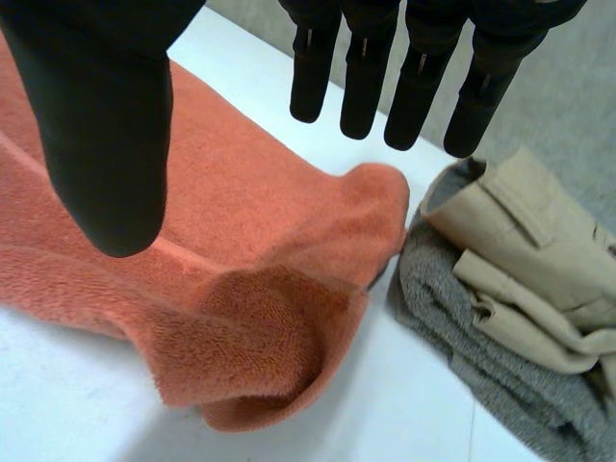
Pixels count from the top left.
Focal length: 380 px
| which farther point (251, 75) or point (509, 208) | Point (251, 75) |
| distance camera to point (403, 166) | 522 mm |
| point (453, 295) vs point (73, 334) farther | Point (453, 295) |
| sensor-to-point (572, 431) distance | 254 mm |
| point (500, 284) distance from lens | 243 mm |
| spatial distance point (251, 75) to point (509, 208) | 417 mm |
